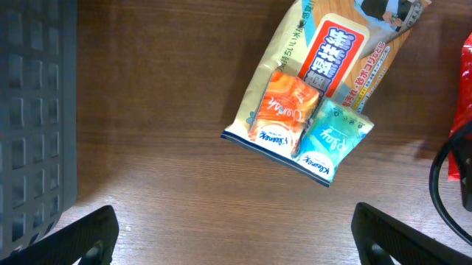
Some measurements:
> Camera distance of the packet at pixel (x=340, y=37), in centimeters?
Approx. 24.1 centimetres
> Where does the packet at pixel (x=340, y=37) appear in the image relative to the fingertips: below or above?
Above
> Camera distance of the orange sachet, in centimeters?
Approx. 24.1 centimetres
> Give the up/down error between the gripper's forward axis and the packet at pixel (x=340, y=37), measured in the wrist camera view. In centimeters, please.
Up by 5.3 centimetres
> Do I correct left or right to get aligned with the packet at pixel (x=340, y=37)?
Right
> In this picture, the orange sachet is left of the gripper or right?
Right
